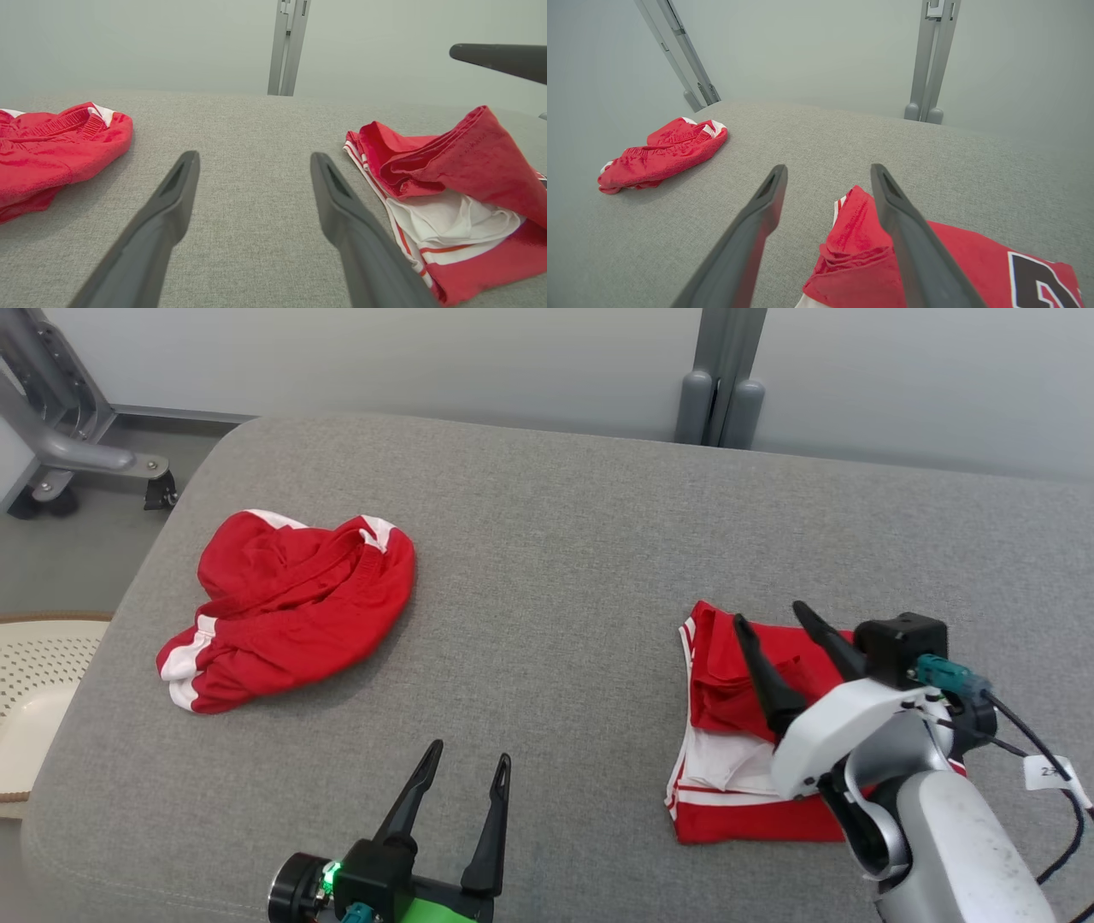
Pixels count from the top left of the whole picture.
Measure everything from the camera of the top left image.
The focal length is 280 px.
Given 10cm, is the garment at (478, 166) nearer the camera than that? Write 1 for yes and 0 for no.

0

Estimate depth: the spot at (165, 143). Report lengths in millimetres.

319mm

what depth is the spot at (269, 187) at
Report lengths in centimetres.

28.3cm

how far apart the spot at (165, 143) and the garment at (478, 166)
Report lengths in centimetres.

30.9cm

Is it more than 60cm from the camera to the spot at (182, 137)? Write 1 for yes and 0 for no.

0

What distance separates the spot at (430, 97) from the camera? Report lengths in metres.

0.916m

